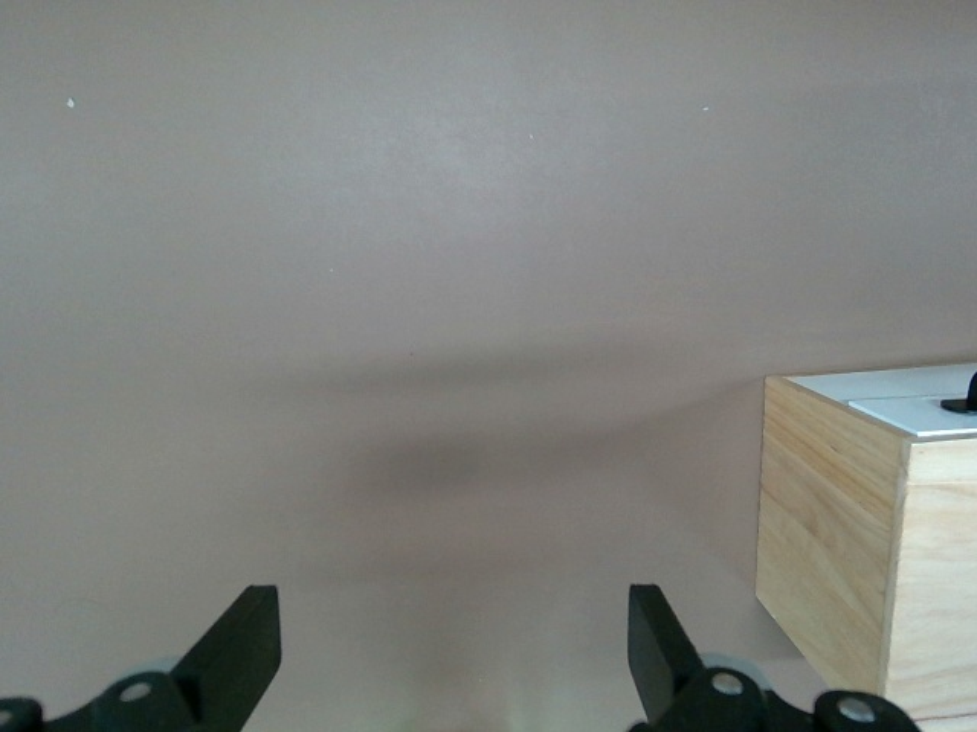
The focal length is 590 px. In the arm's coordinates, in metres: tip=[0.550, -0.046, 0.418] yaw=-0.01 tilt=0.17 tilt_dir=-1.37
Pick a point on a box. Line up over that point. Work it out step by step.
Box: at (866, 549)
Where the gripper would land: (466, 327)
Error right in the picture ≈ 0.311 m
Error up in the picture ≈ -0.154 m
Picture right, in the arm's axes = (cos(yaw), sin(yaw)) = (cos(-0.01), sin(-0.01)) = (1.000, -0.010)
Picture up, in the arm's axes = (-sin(yaw), cos(yaw)) = (0.010, 1.000)
Move = error right × picture right + error up × picture up = 0.311 × (1.000, -0.010) + (-0.154) × (0.010, 1.000) = (0.309, -0.157) m
New position = tip + move = (0.550, -0.046) + (0.309, -0.157) = (0.859, -0.203) m
Length of the move = √(0.309² + (-0.157)²) = 0.347 m
Lined up before moving (within 0.02 m)? 0.347 ≥ 0.02, so no
